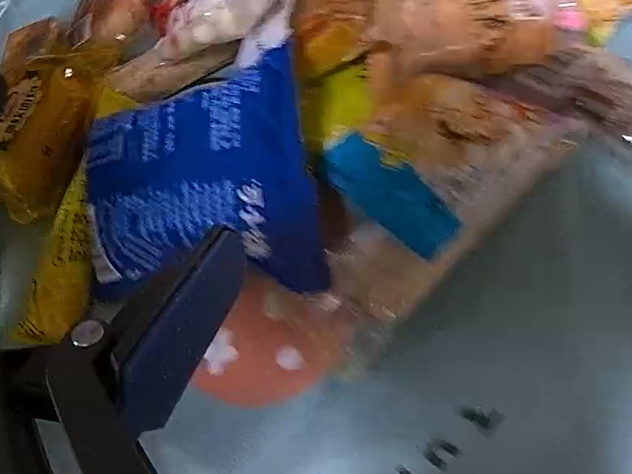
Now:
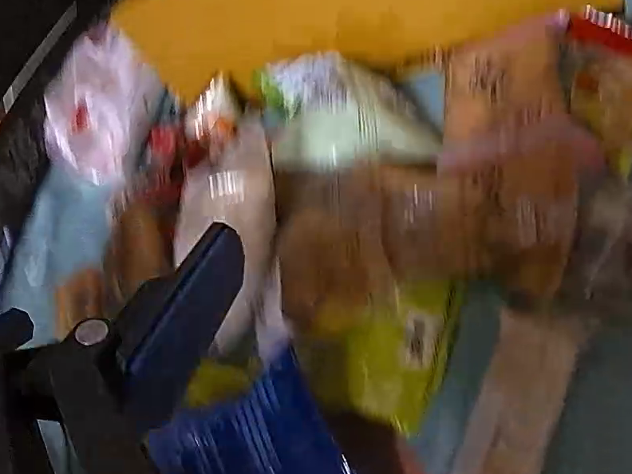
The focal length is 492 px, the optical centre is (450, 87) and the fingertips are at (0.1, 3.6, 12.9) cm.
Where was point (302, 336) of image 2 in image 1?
[295, 50]
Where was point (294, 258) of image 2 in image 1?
out of view
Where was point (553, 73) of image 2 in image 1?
out of view
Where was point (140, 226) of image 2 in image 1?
out of view
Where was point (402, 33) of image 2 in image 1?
out of view
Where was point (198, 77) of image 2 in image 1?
out of view
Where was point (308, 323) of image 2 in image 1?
[301, 46]
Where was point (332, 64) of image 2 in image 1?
out of view
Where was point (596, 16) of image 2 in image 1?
out of view
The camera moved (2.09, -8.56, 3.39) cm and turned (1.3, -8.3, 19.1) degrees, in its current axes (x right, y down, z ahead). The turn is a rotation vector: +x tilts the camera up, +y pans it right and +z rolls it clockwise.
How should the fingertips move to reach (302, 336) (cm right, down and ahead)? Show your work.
Same point in image 1: (295, 50)
Lens distortion: too large to triangulate
Depth by eye ≈ 15.8 cm
Right of the camera ≈ -5.5 cm
Down from the camera ≈ 9.1 cm
From the fingertips = (right, down, depth) - fingertips = (-5.5, 9.1, 15.8) - (0.1, 3.6, 12.9) = (-5.6, 5.5, 2.9) cm
Between the fingers? no
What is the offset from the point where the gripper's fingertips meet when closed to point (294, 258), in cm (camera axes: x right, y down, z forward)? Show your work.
Same point in image 1: out of view, so can't triangulate
Depth by eye ≈ 17.1 cm
Right of the camera ≈ -5.9 cm
Down from the camera ≈ 6.5 cm
From the fingertips = (right, down, depth) - fingertips = (-5.9, 6.5, 17.1) - (0.1, 3.6, 12.9) = (-6.0, 2.9, 4.2) cm
Between the fingers? no
